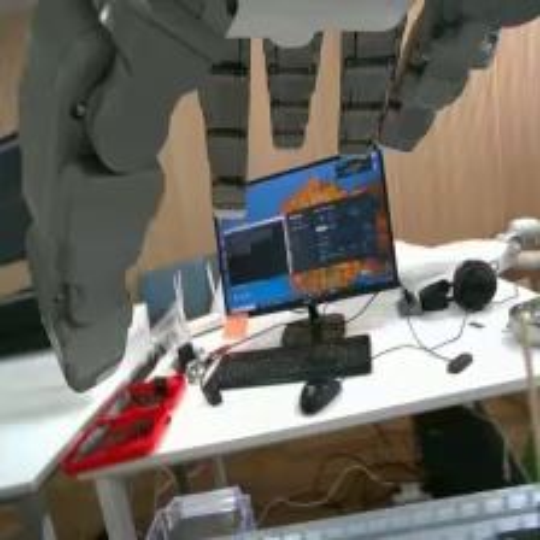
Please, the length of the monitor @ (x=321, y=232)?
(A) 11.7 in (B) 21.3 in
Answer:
(B) 21.3 in
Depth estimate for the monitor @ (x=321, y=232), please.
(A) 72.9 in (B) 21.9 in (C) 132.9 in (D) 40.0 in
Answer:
(D) 40.0 in
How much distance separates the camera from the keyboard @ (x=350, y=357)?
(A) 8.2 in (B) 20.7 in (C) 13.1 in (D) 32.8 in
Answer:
(D) 32.8 in
